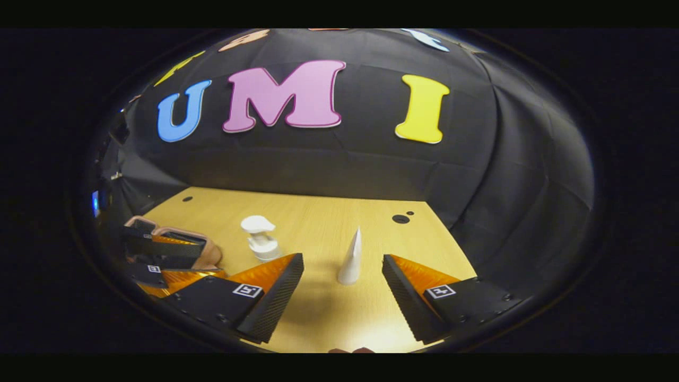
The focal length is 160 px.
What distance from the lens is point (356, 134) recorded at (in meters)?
0.422

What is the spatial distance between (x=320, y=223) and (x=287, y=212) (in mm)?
125

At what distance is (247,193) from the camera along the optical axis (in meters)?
0.591

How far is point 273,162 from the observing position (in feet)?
1.610

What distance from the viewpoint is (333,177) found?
532mm

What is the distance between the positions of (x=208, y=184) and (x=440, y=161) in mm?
988

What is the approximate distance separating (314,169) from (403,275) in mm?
469

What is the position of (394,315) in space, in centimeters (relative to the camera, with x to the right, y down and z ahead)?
(9.8, 22.7, 19.8)

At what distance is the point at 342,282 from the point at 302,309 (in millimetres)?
99

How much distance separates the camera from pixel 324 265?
12.42 inches

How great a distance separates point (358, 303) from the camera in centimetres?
23.1

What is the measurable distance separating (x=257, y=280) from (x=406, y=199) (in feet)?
1.924

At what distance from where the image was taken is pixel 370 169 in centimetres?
50.3

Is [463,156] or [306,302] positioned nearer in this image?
[306,302]

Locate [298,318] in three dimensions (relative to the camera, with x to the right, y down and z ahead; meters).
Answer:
(-0.069, 0.220, 0.191)

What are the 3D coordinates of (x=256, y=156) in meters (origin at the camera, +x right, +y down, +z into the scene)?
(-0.285, -0.184, 0.471)

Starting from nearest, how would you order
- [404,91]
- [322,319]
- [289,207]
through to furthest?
[322,319]
[404,91]
[289,207]

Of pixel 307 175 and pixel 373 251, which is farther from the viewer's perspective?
pixel 307 175

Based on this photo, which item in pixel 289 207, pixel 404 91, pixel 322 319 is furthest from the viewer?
pixel 289 207

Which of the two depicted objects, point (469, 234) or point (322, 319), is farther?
point (469, 234)

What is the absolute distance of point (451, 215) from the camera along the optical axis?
620mm

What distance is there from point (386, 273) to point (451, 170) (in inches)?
21.72

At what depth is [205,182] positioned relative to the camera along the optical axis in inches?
21.72
